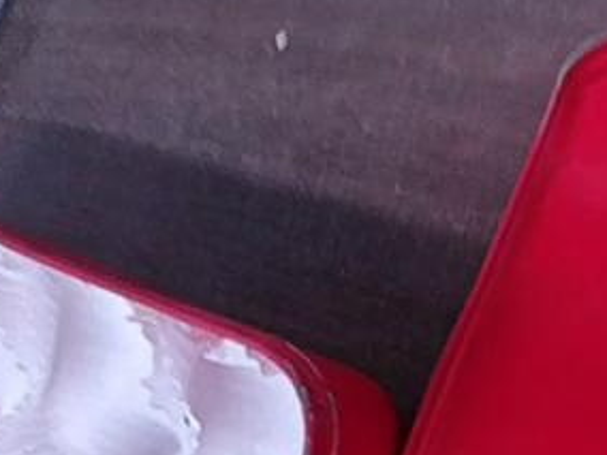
Identify the one closer to the camera: point column 159, row 381 or point column 9, row 28.
Answer:
point column 159, row 381
depth from camera for point column 443, row 97
Answer:
20.4 cm
Give me the depth of point column 597, row 321.
Answer:
16.5 cm
Which one is less deep in the scene, point column 261, row 50 or point column 428, row 242?
Answer:
point column 428, row 242
How far is point column 261, row 50 located from point column 159, row 381?
Answer:
11.3 cm
